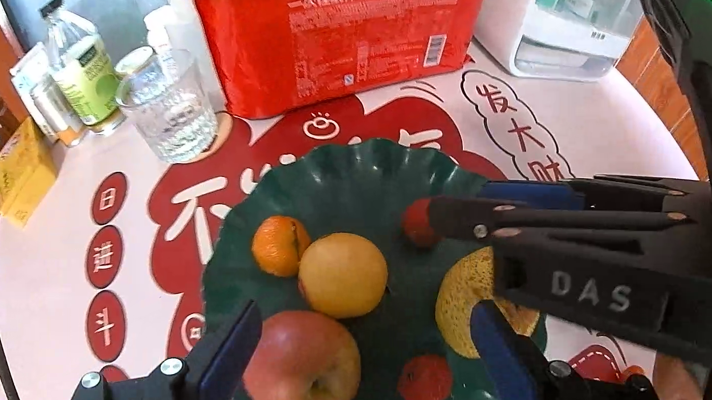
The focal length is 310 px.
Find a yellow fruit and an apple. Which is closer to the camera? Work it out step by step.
Yellow fruit: pixel (343, 270), depth: about 17.0 cm
Apple: pixel (303, 373), depth: about 13.9 cm
Depths: 13.9 < 17.0
Closer to the camera: apple
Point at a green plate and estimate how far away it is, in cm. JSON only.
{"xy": [359, 190], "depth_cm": 24.2}
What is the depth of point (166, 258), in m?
0.224
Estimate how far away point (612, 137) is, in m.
0.319
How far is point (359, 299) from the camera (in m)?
0.176
